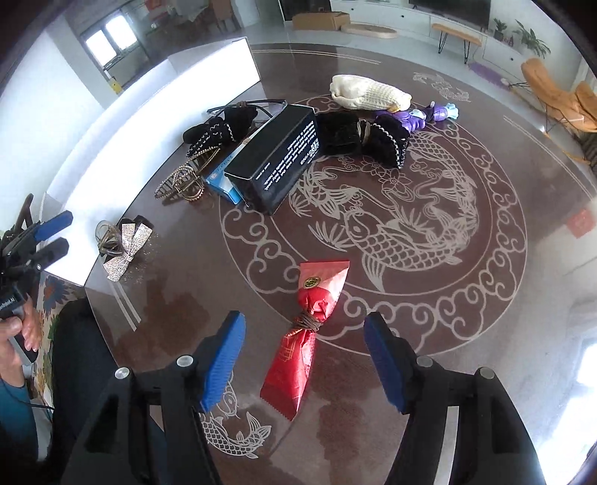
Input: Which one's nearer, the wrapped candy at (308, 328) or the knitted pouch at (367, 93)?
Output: wrapped candy
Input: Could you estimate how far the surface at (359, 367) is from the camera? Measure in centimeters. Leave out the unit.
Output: 15.9
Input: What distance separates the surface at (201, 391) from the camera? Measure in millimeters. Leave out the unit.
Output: 63
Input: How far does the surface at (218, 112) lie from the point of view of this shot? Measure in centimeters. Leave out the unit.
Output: 29.9
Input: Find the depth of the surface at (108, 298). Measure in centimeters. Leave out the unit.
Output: 22.7
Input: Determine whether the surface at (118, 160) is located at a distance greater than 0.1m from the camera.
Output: Yes
